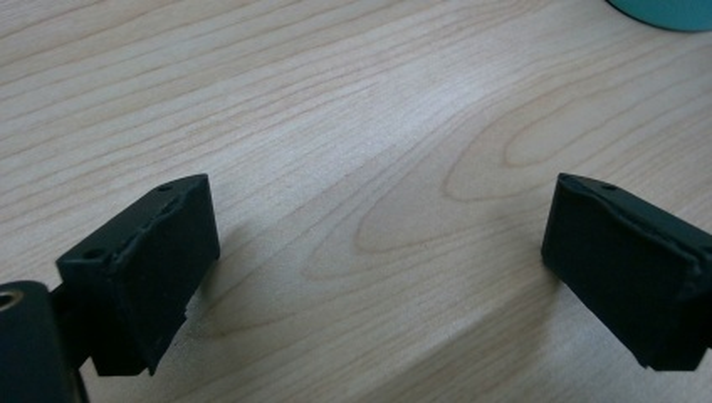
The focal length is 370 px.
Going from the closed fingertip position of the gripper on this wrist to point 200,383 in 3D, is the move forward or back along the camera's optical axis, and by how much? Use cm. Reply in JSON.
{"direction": "back", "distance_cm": 2.0}

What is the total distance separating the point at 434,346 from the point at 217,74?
11.0cm

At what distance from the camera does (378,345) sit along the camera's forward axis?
92 mm

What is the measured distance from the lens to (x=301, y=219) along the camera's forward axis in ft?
0.343

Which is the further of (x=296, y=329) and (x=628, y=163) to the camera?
(x=628, y=163)

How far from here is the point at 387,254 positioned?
0.101 m

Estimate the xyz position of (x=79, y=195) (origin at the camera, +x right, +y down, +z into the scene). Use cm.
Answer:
(-8.1, -0.2, 10.6)

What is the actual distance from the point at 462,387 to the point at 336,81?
0.325 feet

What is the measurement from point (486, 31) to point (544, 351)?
0.110 m

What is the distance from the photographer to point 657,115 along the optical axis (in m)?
0.121

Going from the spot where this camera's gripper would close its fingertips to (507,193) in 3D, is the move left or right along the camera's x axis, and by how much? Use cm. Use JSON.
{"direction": "right", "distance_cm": 4.1}

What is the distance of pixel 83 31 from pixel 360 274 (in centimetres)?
13.4

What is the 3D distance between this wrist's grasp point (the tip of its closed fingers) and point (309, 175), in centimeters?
1.9

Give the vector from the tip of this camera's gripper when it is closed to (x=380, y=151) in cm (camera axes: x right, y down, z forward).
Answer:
(0.3, -1.1, 0.6)

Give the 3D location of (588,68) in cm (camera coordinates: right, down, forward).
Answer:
(8.2, -4.7, 12.8)

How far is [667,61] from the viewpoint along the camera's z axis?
0.130 m

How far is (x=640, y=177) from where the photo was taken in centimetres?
11.1

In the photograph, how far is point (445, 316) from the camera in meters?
0.095

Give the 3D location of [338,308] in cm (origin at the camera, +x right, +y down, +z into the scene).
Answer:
(-0.5, 2.8, 9.5)

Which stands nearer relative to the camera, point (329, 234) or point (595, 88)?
point (329, 234)

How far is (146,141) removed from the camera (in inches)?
4.49

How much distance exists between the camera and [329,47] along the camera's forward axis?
0.427 ft

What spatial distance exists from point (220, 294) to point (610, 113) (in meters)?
0.134

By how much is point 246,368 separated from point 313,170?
0.057 metres
